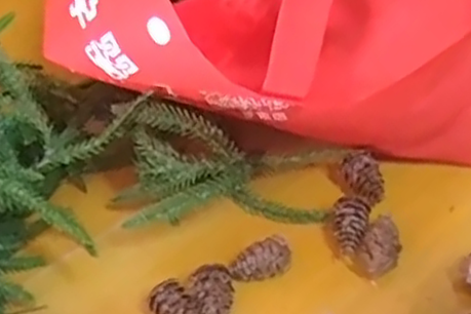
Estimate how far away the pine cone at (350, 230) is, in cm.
41.2
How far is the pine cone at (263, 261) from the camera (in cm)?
40.0
